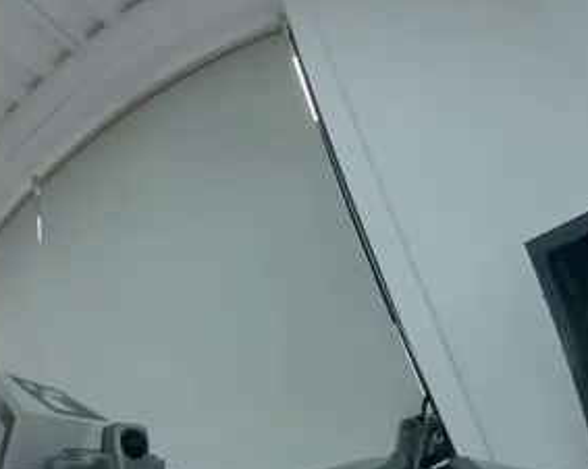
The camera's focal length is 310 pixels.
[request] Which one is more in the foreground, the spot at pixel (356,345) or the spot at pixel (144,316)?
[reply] spot at pixel (356,345)
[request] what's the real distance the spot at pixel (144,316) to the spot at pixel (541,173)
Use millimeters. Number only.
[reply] 1669
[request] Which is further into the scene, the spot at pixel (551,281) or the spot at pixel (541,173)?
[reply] spot at pixel (541,173)
